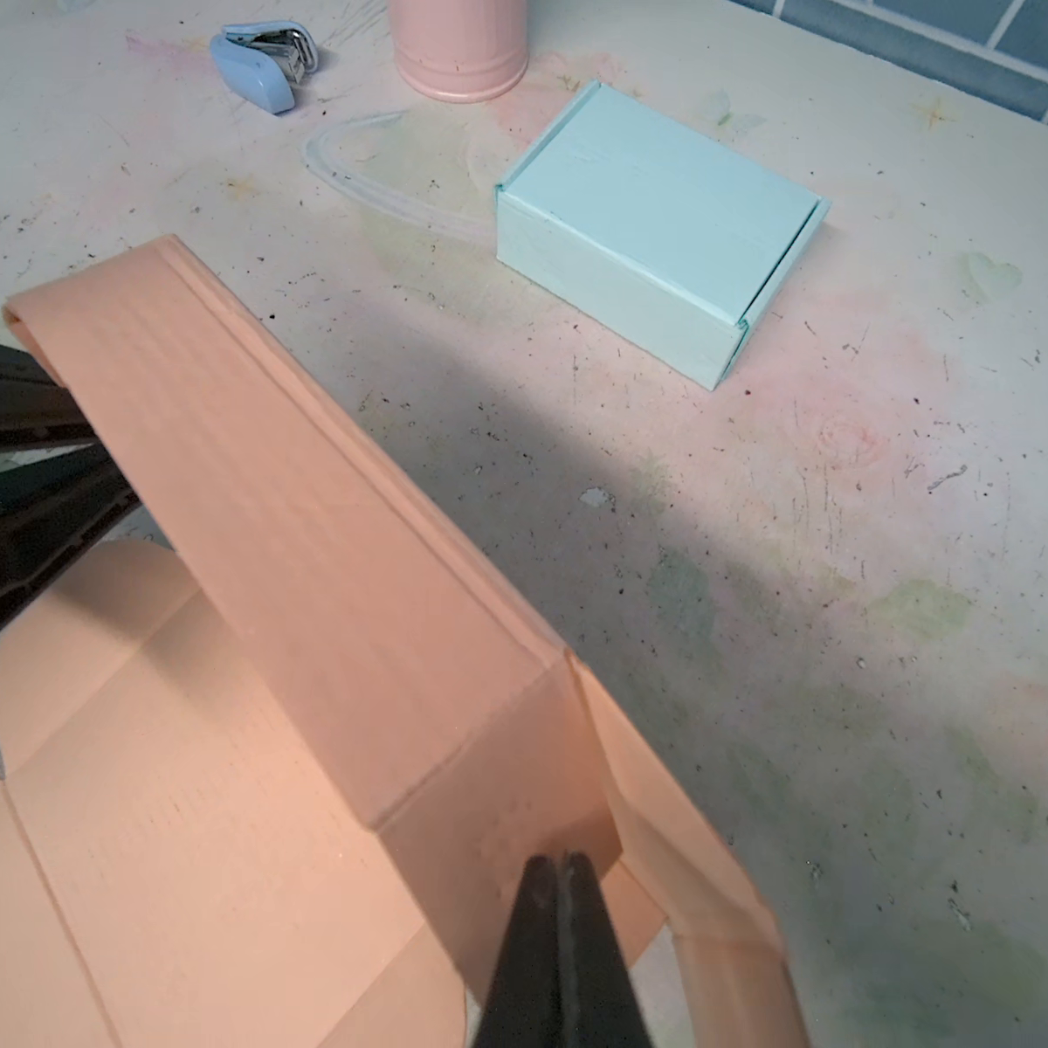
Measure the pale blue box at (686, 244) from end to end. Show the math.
True size ≈ 15.5 cm
Edges: (530, 147), (772, 298)
Size in the image = sqrt((772 - 530)^2 + (298 - 147)^2) = 285 px
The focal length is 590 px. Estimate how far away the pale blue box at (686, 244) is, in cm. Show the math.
Depth = focal length * true size / size in the image = 590 * 15.5 / 285 = 32.1 cm
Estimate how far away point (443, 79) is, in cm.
38.8
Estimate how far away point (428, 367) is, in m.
0.326
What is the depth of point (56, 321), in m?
0.134
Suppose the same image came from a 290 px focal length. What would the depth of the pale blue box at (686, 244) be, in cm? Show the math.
Depth = focal length * true size / size in the image = 290 * 15.5 / 285 = 15.8 cm
